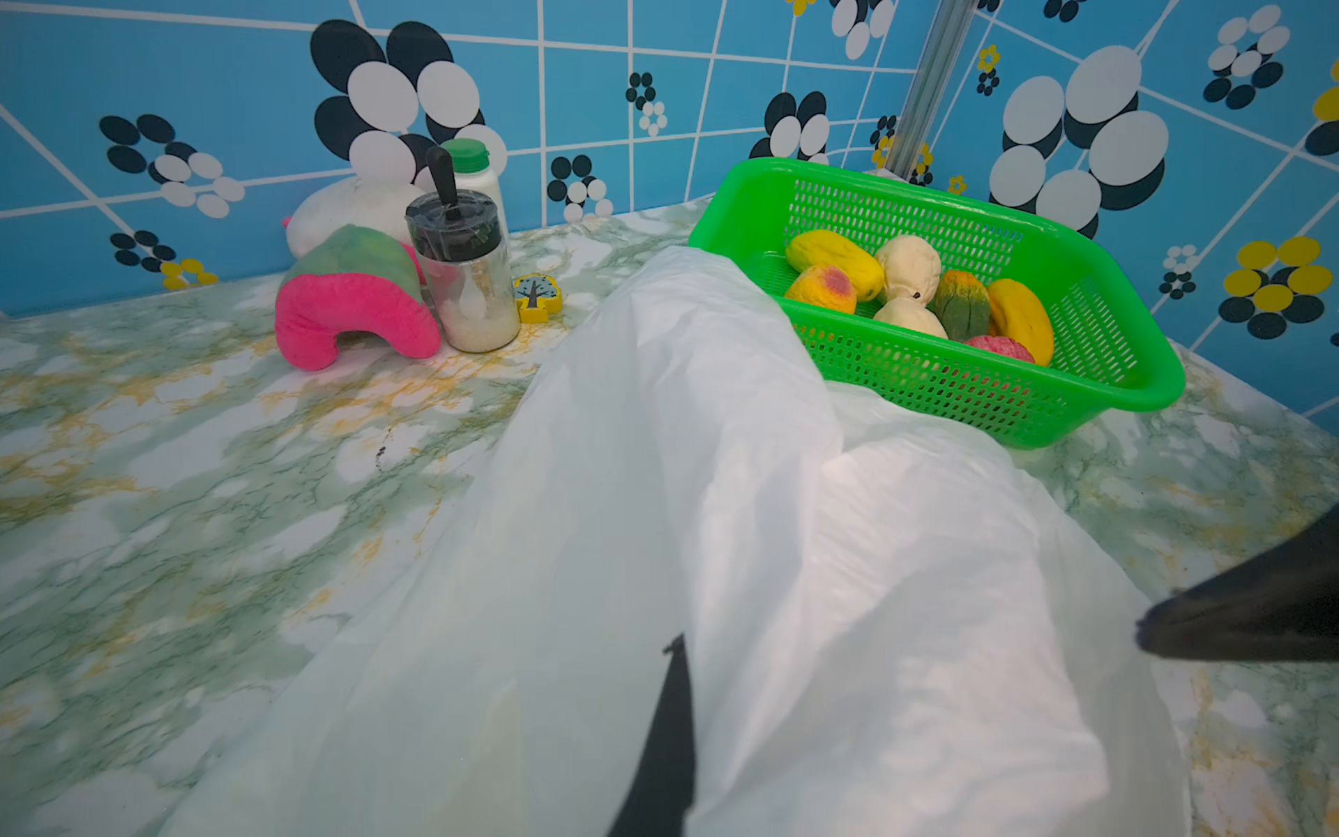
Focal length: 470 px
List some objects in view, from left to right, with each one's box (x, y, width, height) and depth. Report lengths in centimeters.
1. pink green plush toy: [275, 225, 166, 146]; 35.0 cm
2. white plush toy: [287, 177, 136, 81]; 41.0 cm
3. glass jar: [406, 190, 114, 162]; 34.7 cm
4. white bottle: [441, 137, 67, 96]; 43.4 cm
5. green plastic basket: [690, 158, 495, 290]; 39.1 cm
6. yellow toy fruit: [785, 230, 99, 72]; 49.4 cm
7. yellow toy fruit: [785, 265, 72, 49]; 42.3 cm
8. white toy vegetable: [873, 296, 74, 43]; 40.4 cm
9. white toy vegetable: [875, 234, 67, 72]; 46.9 cm
10. pink toy fruit: [966, 335, 69, 28]; 37.5 cm
11. yellow toy fruit: [988, 279, 66, 87]; 45.5 cm

